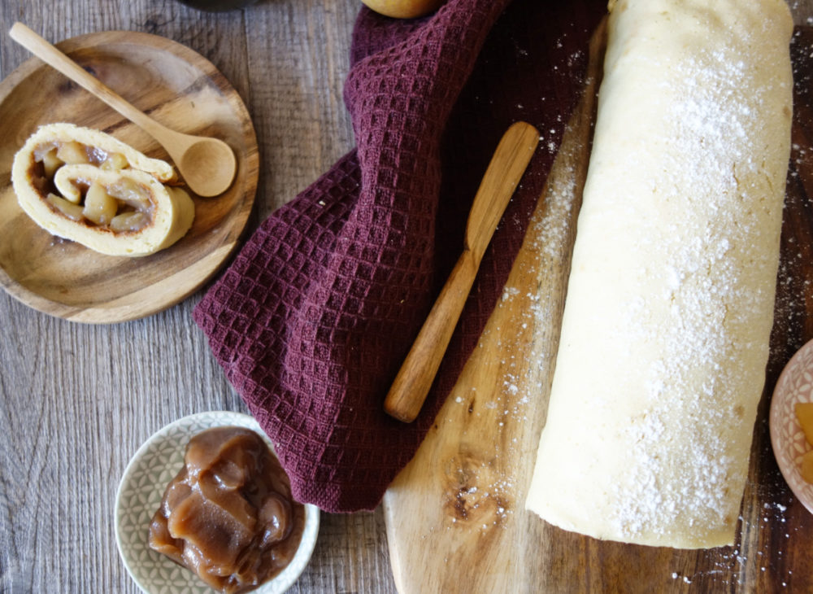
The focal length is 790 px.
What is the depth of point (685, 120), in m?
0.373
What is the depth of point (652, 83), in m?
0.381
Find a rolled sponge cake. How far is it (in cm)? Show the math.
Location: (115, 179)
Edge pixels: (15, 158), (190, 224)
Size in pixels = √((190 - 15)² + (224 - 158)²) = 187 px
Actual size ≈ 10.0 cm
Depth = focal length × actual size / size in pixels = 790 × 10.0 / 187 = 42.2 cm
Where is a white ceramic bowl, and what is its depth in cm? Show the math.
Location: (151, 493)
Edge pixels: (130, 462), (280, 592)
Size in pixels = √((280 - 130)² + (592 - 462)²) = 198 px
Actual size ≈ 10.4 cm
Depth = focal length × actual size / size in pixels = 790 × 10.4 / 198 = 41.5 cm
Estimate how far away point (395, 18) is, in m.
0.432
